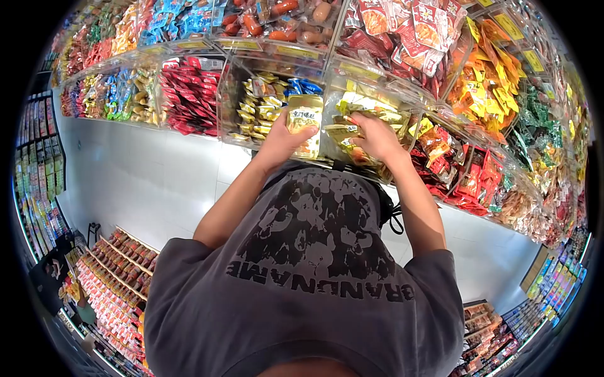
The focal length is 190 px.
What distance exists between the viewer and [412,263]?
29.8 centimetres

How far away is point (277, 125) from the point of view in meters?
0.36

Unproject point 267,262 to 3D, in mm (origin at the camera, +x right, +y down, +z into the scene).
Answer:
(-43, 83, 203)

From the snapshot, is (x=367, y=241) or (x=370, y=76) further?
(x=370, y=76)

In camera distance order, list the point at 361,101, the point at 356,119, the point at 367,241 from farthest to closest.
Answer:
the point at 361,101 → the point at 356,119 → the point at 367,241

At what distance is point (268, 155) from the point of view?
1.139ft

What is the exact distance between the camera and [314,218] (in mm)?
300

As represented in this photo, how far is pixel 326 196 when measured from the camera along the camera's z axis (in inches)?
14.00

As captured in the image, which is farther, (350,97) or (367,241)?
(350,97)

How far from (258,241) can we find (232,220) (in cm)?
13.4

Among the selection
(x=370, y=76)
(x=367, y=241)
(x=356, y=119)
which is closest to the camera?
(x=367, y=241)

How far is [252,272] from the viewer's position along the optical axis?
0.623 feet

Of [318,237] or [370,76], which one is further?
[370,76]

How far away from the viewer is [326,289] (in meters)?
0.19

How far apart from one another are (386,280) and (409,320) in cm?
6.0

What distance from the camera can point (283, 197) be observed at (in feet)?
1.06

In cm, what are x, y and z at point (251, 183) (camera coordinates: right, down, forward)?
(-10.2, -1.0, 35.0)

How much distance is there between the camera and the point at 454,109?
0.925 ft

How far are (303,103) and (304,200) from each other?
18.1 centimetres

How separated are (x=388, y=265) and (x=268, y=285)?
0.498 feet

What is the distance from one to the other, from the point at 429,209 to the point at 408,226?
60 millimetres

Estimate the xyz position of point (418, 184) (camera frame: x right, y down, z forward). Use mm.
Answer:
(225, -8, 339)

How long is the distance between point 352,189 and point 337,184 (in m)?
0.05
